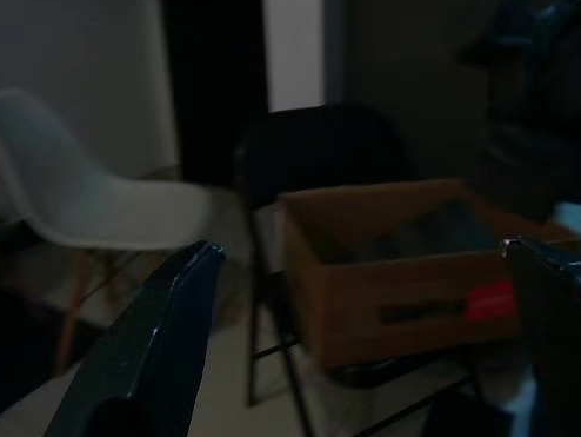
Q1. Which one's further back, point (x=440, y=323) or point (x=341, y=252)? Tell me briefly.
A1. Comparing point (x=440, y=323) with point (x=341, y=252), the object at greater depth is point (x=341, y=252).

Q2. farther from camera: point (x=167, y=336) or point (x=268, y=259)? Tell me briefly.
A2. When point (x=167, y=336) and point (x=268, y=259) are compared by camera distance, the farther is point (x=268, y=259).

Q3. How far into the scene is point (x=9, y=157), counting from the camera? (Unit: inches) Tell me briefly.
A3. Point (x=9, y=157) sits 41.9 in from the camera.

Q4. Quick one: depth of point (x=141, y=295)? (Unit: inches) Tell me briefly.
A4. The camera is separated from point (x=141, y=295) by 3.4 in.

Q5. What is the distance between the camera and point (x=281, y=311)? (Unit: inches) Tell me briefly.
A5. The camera sees point (x=281, y=311) at a depth of 34.9 in.

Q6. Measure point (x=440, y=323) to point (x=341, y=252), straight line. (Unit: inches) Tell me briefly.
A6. The segment joining point (x=440, y=323) and point (x=341, y=252) has a length of 10.3 in.

